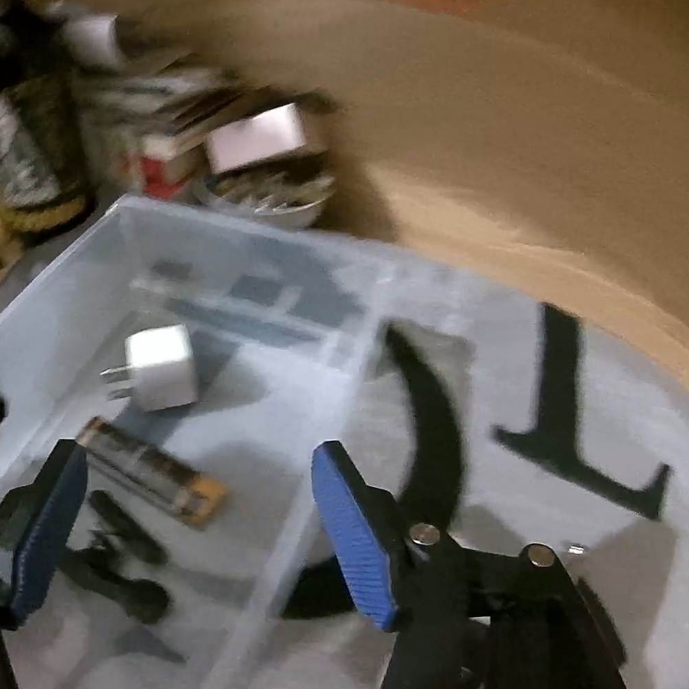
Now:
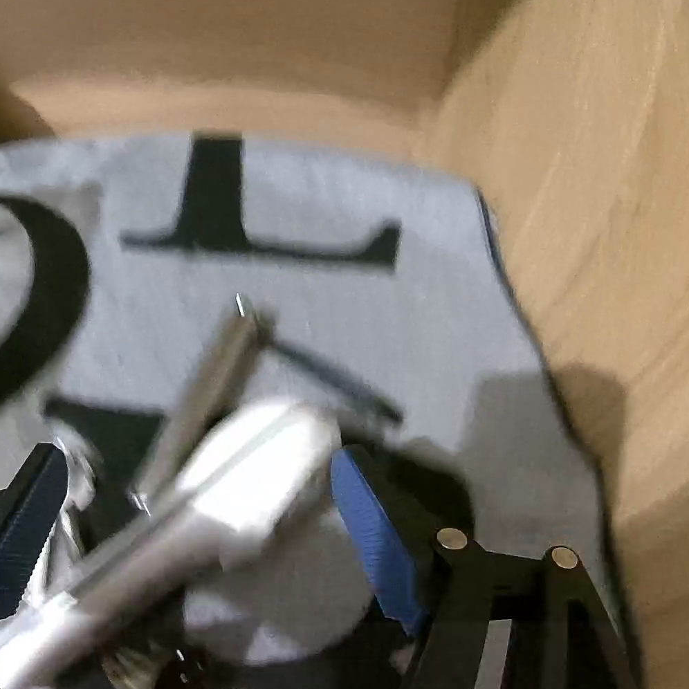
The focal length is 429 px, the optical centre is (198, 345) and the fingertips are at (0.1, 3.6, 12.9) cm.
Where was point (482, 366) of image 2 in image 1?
[673, 626]
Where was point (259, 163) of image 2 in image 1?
[591, 366]
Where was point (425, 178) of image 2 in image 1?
out of view
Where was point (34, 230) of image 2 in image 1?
[411, 382]
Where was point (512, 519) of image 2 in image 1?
out of view
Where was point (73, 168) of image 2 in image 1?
[437, 305]
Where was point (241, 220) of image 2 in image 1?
[574, 435]
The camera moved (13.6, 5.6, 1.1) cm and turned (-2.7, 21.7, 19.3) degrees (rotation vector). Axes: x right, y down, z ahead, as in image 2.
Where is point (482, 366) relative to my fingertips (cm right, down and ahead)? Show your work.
Match in image 1: (673, 626)
Lens distortion: too large to triangulate
Estimated depth ≈ 18.8 cm
Right of the camera ≈ 14.8 cm
Down from the camera ≈ 1.1 cm
Offset = (right, down, depth) - fingertips = (14.8, 1.1, 18.8) - (0.1, 3.6, 12.9) = (14.7, -2.5, 5.9) cm
Is that point where the fingertips would close? no
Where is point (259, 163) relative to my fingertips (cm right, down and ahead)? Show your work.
Match in image 1: (591, 366)
Lens distortion: too large to triangulate
Estimated depth ≈ 29.4 cm
Right of the camera ≈ 4.5 cm
Down from the camera ≈ -13.4 cm
Offset = (right, down, depth) - fingertips = (4.5, -13.4, 29.4) - (0.1, 3.6, 12.9) = (4.4, -17.0, 16.5) cm
Is that point where the fingertips would close? no
